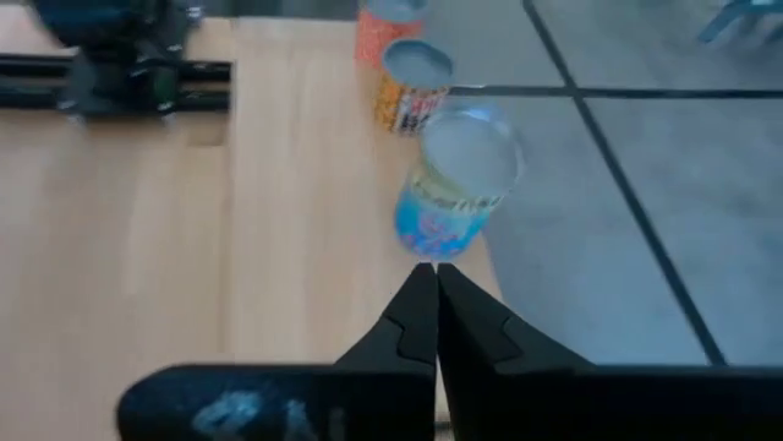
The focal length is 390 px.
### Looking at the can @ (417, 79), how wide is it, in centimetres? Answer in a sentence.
From the image, the width of the can @ (417, 79) is estimated at 5.6 centimetres.

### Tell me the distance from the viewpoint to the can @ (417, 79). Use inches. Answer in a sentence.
The estimated depth of the can @ (417, 79) from the camera is 12.6 inches.

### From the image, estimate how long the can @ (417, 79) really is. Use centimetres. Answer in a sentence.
Taking its longest dimension, the can @ (417, 79) measures about 8.2 centimetres.

